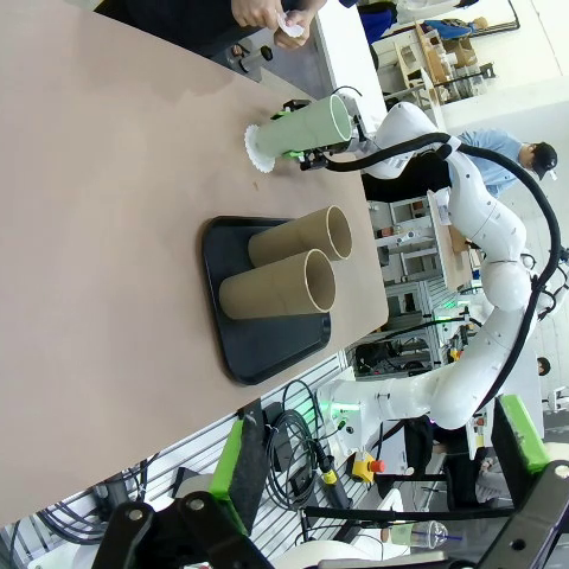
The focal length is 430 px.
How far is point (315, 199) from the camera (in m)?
0.965
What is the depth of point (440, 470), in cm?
319.0
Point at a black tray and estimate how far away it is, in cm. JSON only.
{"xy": [260, 346], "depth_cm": 68.0}
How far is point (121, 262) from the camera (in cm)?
46.3
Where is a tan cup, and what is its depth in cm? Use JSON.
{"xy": [294, 285], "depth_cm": 54.9}
